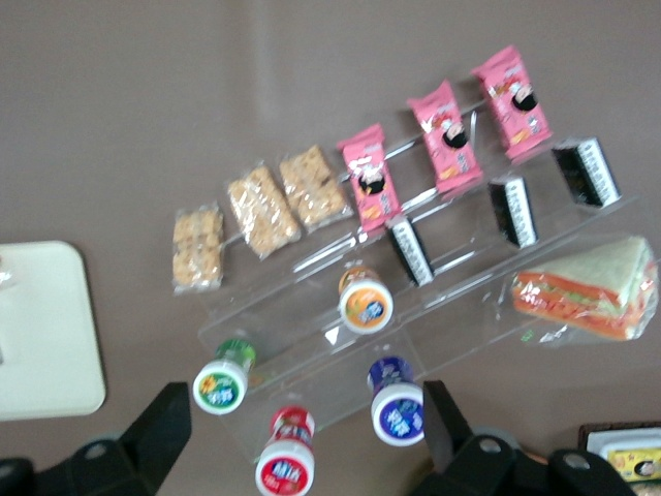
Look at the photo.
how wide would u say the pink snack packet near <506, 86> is 0.052 metres
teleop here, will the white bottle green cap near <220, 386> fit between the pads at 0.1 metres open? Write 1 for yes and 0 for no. 1
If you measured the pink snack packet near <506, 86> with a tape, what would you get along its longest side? 0.121 metres
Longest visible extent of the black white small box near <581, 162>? 0.081 metres
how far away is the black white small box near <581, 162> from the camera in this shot 0.418 metres
